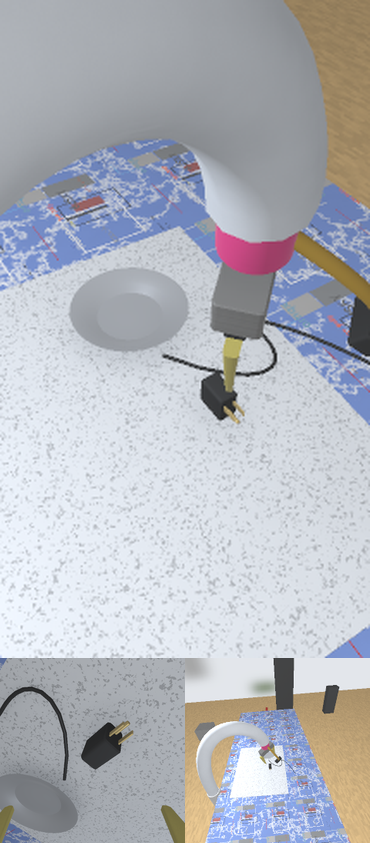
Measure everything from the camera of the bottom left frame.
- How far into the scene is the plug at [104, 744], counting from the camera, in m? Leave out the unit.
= 0.178
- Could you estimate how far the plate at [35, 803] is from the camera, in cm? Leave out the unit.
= 31.9
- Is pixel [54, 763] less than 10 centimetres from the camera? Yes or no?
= No.
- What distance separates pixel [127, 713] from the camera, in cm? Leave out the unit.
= 19.5
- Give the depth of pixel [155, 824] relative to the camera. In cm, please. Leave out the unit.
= 29.6
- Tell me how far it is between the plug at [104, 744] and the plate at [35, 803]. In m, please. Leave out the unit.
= 0.204
